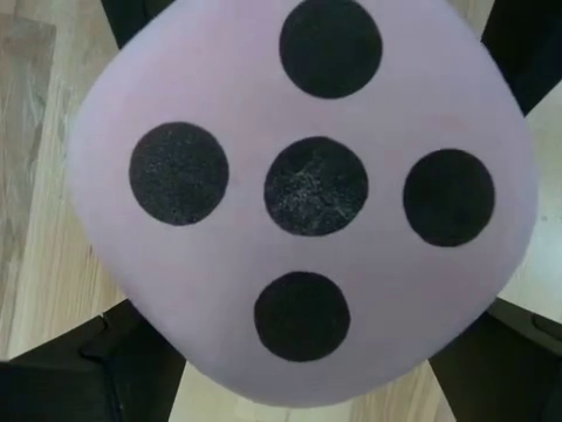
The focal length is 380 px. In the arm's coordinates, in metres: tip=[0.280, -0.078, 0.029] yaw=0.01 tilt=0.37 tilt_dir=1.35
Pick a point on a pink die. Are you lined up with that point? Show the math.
Pink die: pixel (303, 182)
Spot straight below the gripper: (309, 280)
Error right in the picture ≈ -0.009 m
Error up in the picture ≈ 0.024 m
Picture right, in the arm's axes = (cos(yaw), sin(yaw)) = (cos(0.01), sin(0.01)) = (1.000, 0.010)
Picture up, in the arm's axes = (-sin(yaw), cos(yaw)) = (-0.010, 1.000)
Move = error right × picture right + error up × picture up = -0.009 × (1.000, 0.010) + 0.024 × (-0.010, 1.000) = (-0.009, 0.024) m
Target = tip + move = (0.280, -0.078) + (-0.009, 0.024) = (0.271, -0.054) m
Length of the move = √((-0.009)² + 0.024²) = 0.026 m
Lined up (within 0.02 m)? 0.026 ≥ 0.02, so no
